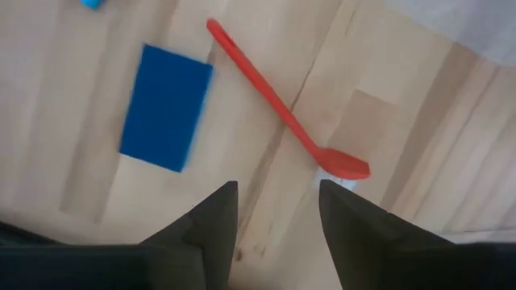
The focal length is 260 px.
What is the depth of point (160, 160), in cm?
24.6
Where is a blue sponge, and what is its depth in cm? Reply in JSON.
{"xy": [172, 76], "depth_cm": 23.1}
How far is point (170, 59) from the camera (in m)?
0.23
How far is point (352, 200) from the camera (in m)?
0.08
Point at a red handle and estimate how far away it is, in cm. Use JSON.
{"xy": [222, 39], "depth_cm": 23.0}
